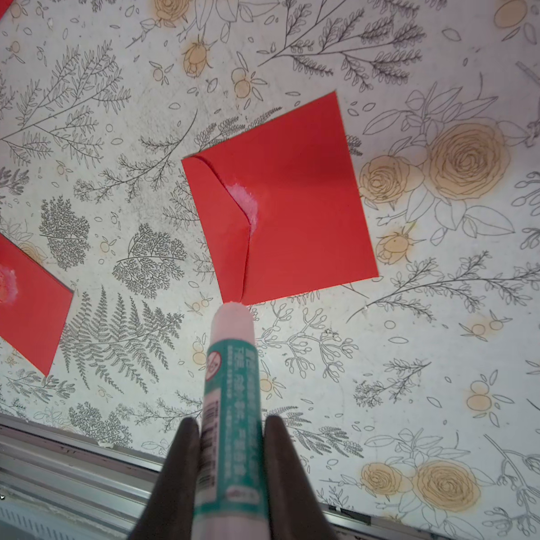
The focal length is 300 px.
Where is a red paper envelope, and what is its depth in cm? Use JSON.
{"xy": [272, 182], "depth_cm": 19.5}
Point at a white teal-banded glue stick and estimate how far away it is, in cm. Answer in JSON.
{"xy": [230, 512], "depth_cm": 6.3}
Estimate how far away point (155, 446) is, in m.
0.274
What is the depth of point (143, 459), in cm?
28.2
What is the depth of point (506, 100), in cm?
14.9
